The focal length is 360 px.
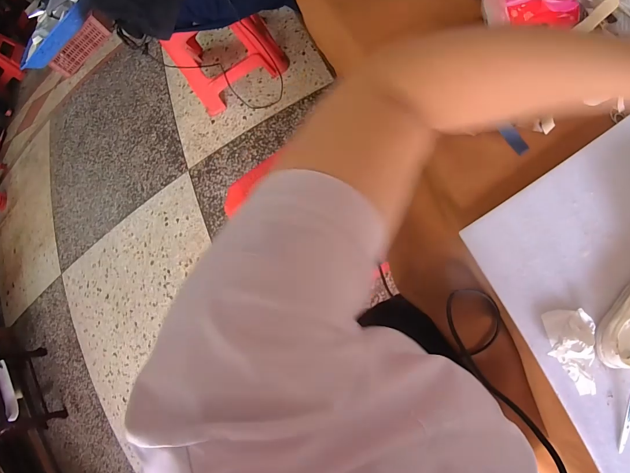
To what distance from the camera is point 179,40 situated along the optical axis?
3.019ft

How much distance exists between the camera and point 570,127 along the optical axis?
0.371 meters

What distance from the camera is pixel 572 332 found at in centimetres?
32.1

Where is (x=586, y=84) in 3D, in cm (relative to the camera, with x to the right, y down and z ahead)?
(36.8, -21.2, 35.5)

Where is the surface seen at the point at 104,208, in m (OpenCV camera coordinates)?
(-0.993, -0.110, 1.448)

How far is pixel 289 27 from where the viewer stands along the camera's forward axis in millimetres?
1314

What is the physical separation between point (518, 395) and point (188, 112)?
148.2cm

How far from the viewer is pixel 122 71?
5.089 feet

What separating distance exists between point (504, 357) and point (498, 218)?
0.731 feet

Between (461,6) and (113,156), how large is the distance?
5.237ft

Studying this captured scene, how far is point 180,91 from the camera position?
1.429m

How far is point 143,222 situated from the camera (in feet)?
4.504

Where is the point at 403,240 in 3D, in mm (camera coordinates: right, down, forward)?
(124, 5, 493)

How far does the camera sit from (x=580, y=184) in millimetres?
354

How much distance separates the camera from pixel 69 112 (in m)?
1.598

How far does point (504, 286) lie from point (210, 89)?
123.7 cm
